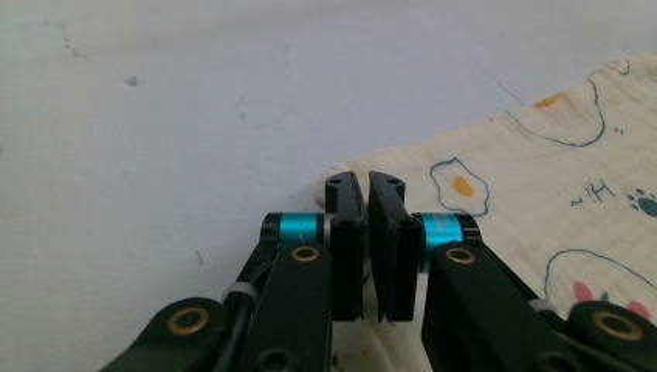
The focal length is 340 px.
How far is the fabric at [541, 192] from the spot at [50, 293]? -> About 20.3 cm.
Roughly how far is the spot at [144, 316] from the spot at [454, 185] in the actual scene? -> About 13.5 cm.
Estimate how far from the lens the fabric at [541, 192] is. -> About 16.1 cm.
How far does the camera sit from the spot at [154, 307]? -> About 11.0 cm.
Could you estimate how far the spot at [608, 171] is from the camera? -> About 17.6 cm.
